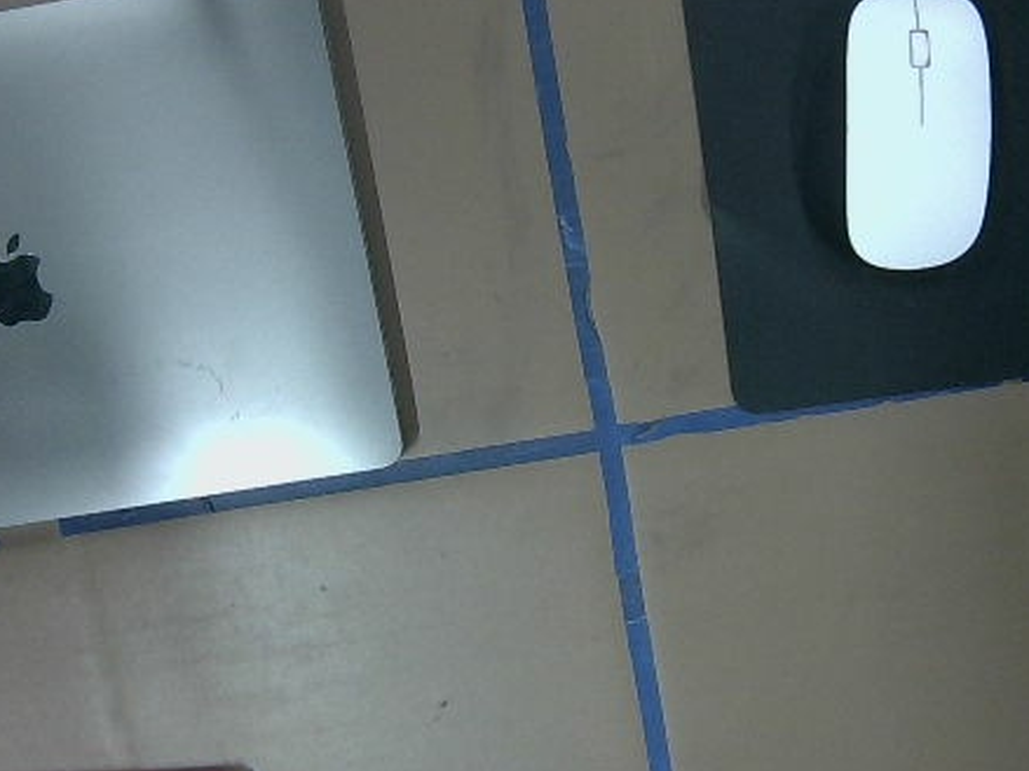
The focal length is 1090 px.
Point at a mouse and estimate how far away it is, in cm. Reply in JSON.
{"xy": [915, 125], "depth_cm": 43.7}
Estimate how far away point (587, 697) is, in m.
0.498
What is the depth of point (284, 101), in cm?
45.5
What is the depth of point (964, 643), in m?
0.492
